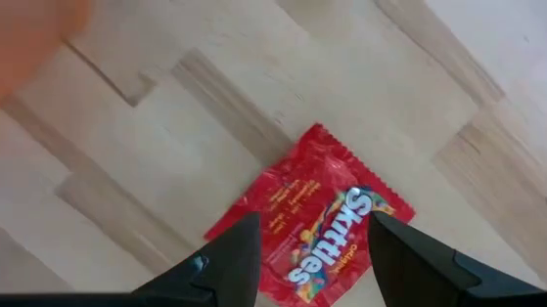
Question: Considering only the image's vertical axis, to reach the orange bin @ x=27, y=25, which way does the red candy need to move?
Answer: Up.

Question: Should the gripper move right or left so that it ends up farther from the orange bin @ x=27, y=25?
Answer: Right.

Question: Moving the red candy horizontally to reach the orange bin @ x=27, y=25: right or left?
Answer: Left.

